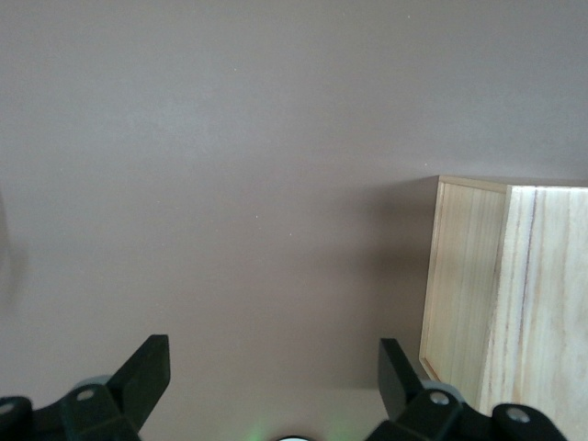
1. Work out how far the spot at (21, 136) is from the camera's viewpoint. No need to be exact. Answer in a sentence.
It's about 60 centimeters away.
2. Quick one: depth of the box? No need to be exact. Tell me briefly. If it isn't there, say 'n/a'.
Maybe 43 centimeters.
